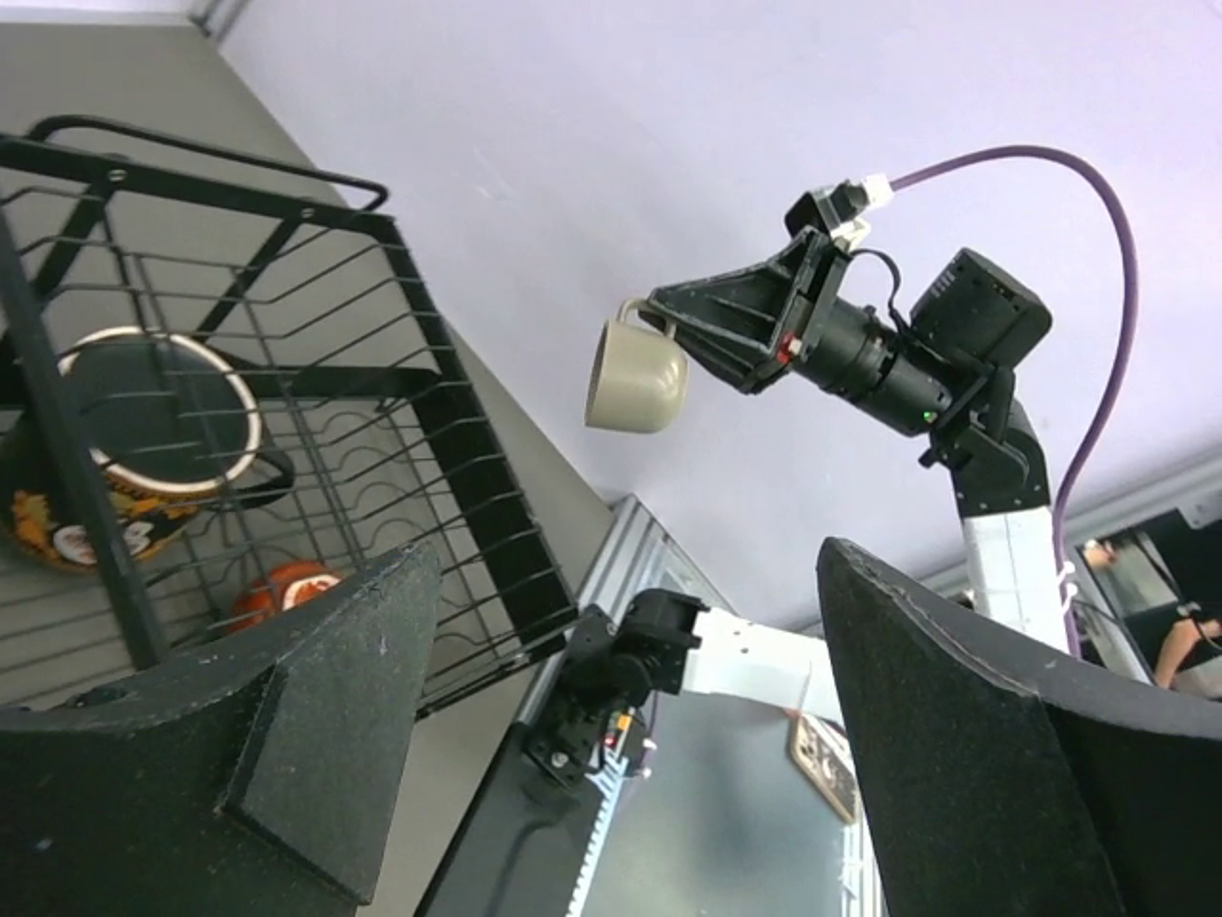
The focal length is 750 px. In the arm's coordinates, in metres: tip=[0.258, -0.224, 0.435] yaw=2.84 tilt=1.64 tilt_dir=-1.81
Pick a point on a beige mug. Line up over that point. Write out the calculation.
Beige mug: at (638, 377)
Spot straight below the gripper: below the image
Error right in the image ≈ 0.113 m
Error up in the image ≈ 0.251 m
Image right, in the arm's axes = (cos(yaw), sin(yaw)) = (cos(2.84), sin(2.84)) = (-0.955, 0.297)
Image up, in the arm's axes = (-sin(yaw), cos(yaw)) = (-0.297, -0.955)
Move = error right * image right + error up * image up = 0.113 * (-0.955, 0.297) + 0.251 * (-0.297, -0.955) = (-0.182, -0.206) m
New position = tip + move = (0.258, -0.224) + (-0.182, -0.206) = (0.076, -0.430) m
Length of the move = sqrt((-0.182)^2 + (-0.206)^2) = 0.275 m
Lined up already (within 0.02 m)? 0.275 >= 0.02, so no
